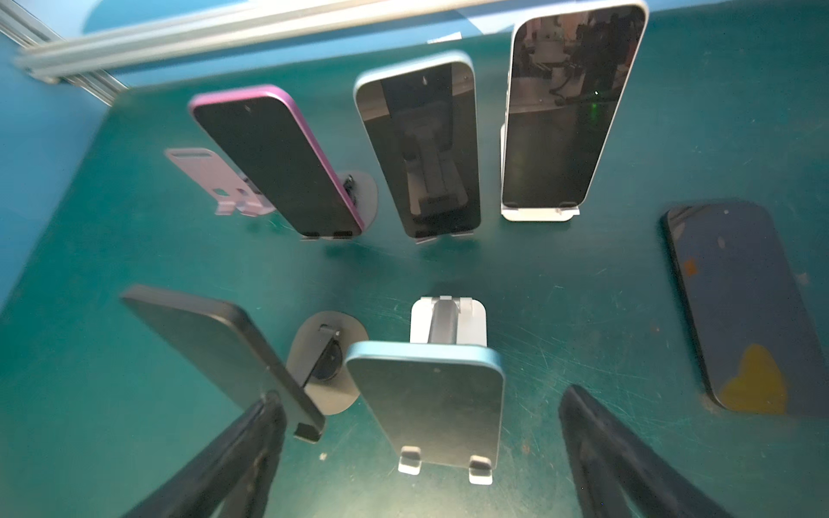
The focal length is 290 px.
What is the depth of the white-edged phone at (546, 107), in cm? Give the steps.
Physical size: about 7.3 cm
Edge pixels: (507, 103), (614, 114)
Size in the image = sqrt((614 - 507)^2 + (114 - 103)^2) = 108 px
Depth = focal length * physical size / size in the image = 290 * 7.3 / 108 = 19.6 cm
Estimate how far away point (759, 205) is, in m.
0.24
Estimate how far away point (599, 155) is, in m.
0.22
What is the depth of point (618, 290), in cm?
24.7
